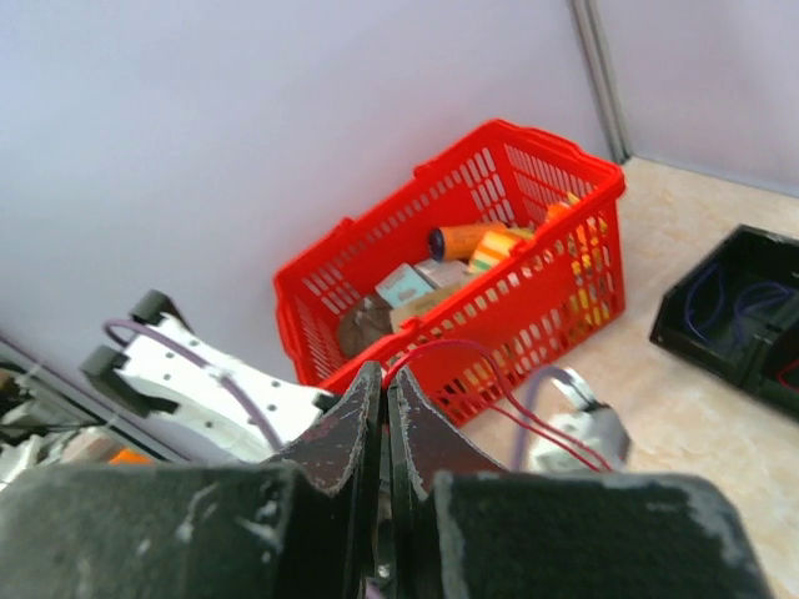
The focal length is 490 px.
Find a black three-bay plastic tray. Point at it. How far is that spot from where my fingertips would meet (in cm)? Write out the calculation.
Where the fingertips would meet: at (386, 370), depth ≈ 14.9 cm
Black three-bay plastic tray: at (739, 296), depth ≈ 63.2 cm
Forward = object depth − fingertip depth = 63.2 − 14.9 = 48.3 cm
Right of the fingertips ≈ 44.9 cm
Down from the fingertips ≈ -3.0 cm
Straight-line distance = √(forward² + right² + down²) = √(48.3² + 44.9² + (-3.0)²) = 66.0 cm
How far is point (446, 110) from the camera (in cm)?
79.4
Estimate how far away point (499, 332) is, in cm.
61.4
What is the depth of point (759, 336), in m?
0.51
